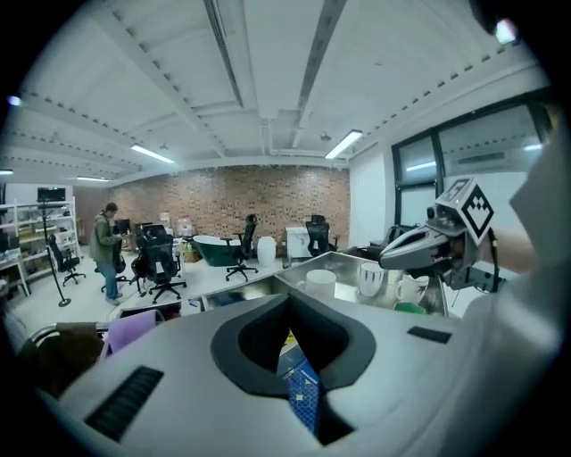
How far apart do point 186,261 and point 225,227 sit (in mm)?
1314

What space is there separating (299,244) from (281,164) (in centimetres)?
205.5

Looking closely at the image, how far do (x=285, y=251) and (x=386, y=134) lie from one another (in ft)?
11.479

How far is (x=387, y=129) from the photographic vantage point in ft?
6.022

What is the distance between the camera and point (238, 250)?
7.686 feet

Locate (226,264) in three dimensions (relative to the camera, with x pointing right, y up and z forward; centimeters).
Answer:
(-138.4, -86.9, 281.4)

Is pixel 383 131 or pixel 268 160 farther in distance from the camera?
pixel 268 160

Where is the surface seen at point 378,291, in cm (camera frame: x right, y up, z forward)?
(31.8, -22.9, 39.3)

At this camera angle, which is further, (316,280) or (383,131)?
(383,131)

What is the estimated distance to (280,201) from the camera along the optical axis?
340.2 centimetres

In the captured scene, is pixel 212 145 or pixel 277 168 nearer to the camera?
pixel 212 145

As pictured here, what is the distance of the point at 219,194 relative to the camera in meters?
3.175

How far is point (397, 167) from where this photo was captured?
2.193 meters

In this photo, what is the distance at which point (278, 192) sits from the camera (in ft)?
11.057

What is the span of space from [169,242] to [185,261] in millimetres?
1811

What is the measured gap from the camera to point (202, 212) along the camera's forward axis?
316.6 centimetres

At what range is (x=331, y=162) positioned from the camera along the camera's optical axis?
10.947ft
